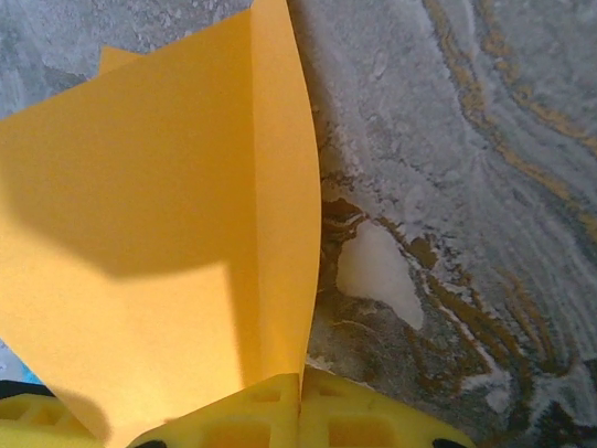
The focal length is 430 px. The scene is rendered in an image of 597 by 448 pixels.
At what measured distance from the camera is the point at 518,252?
6.1cm

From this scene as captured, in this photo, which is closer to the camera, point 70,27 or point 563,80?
point 563,80

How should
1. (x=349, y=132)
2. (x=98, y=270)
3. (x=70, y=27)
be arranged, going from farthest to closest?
1. (x=70, y=27)
2. (x=98, y=270)
3. (x=349, y=132)

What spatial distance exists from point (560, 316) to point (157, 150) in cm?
8.5

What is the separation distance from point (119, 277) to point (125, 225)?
0.01 metres

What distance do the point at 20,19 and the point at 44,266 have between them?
0.795 ft

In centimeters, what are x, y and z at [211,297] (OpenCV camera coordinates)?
(-2.2, 1.8, 10.6)

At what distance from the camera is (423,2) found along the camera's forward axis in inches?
2.52

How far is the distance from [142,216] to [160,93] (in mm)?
29

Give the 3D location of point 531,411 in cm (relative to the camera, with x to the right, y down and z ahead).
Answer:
(3.5, 2.8, 6.5)

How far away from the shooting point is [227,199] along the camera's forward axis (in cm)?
10.0

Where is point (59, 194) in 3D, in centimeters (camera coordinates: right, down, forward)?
(-5.7, -0.7, 10.1)

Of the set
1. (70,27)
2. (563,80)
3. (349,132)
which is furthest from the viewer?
(70,27)

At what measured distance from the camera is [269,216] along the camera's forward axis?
98 millimetres

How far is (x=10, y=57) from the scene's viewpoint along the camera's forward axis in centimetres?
31.7

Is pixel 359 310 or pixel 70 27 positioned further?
pixel 70 27

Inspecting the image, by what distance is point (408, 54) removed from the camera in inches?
2.67

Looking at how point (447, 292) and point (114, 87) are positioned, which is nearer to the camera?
point (447, 292)

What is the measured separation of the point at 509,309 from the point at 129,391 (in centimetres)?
10.1

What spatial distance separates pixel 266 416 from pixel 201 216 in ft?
0.16

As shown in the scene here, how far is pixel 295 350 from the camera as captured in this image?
0.10 metres

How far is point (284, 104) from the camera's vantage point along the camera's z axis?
88 millimetres

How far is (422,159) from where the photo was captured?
2.75 inches
